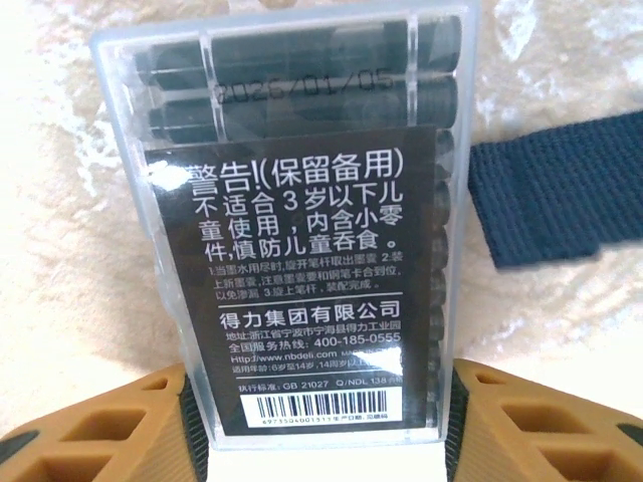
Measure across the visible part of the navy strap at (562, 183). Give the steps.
Real size ≈ 2.5 cm
Endpoints: (551, 128), (577, 259)
Apparent size = √((577 − 551)² + (259 − 128)²) = 134 px
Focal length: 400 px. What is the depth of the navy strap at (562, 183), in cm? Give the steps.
Distance = focal length × real size / apparent size = 400 × 2.5 / 134 = 7.5 cm
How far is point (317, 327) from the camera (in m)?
0.074
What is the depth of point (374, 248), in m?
0.068
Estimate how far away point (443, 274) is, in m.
0.071
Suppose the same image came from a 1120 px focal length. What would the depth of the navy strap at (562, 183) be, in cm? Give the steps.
Distance = focal length × real size / apparent size = 1120 × 2.5 / 134 = 20.9 cm
